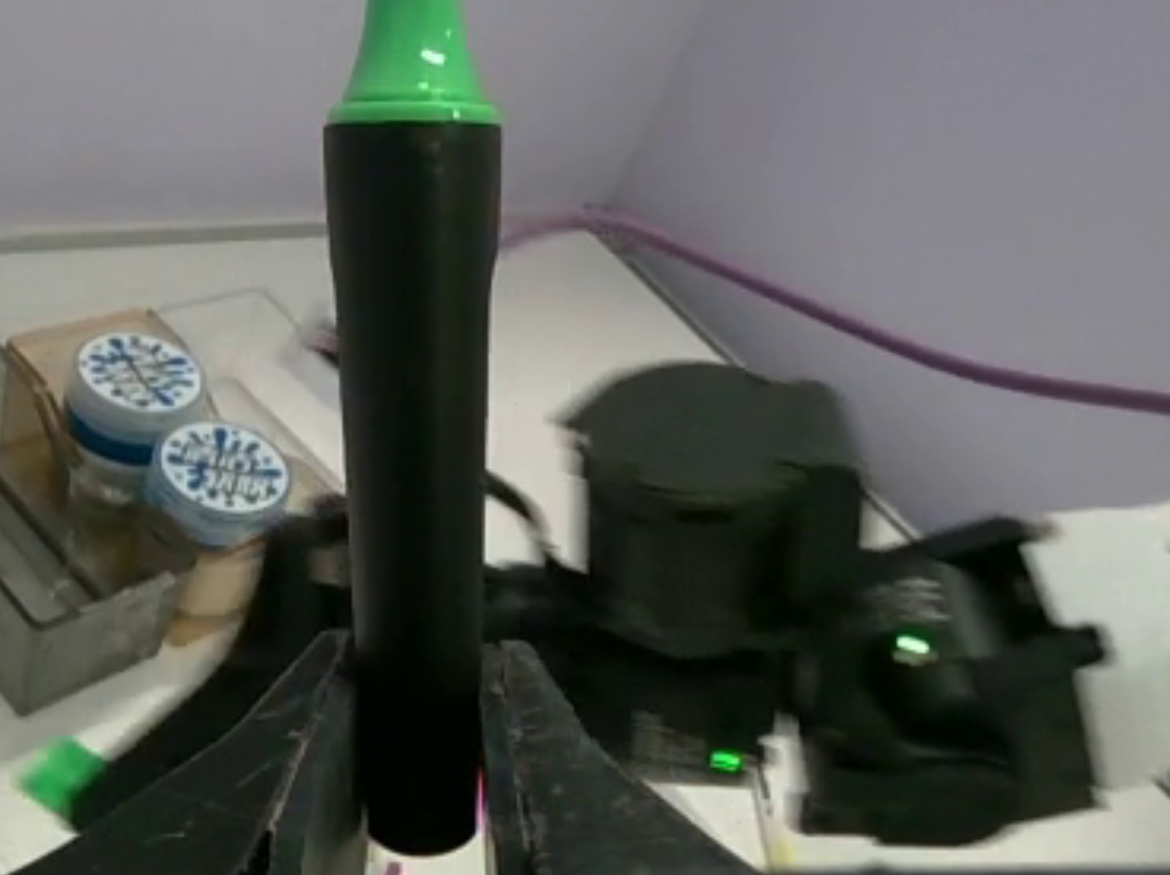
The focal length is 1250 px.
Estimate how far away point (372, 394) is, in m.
0.113
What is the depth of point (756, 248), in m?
1.002
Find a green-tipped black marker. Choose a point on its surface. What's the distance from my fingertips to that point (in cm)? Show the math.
Where the fingertips would meet: at (426, 661), depth ~ 14.9 cm
Green-tipped black marker: at (413, 134), depth ~ 10.5 cm
Forward = object depth - fingertip depth = 10.5 - 14.9 = -4.4 cm
Right of the fingertips ~ 0.1 cm
Down from the fingertips ~ -4.9 cm
Total distance = sqrt(forward**2 + right**2 + down**2) = sqrt((-4.4)**2 + 0.1**2 + (-4.9)**2) = 6.6 cm
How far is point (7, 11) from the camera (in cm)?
66.8
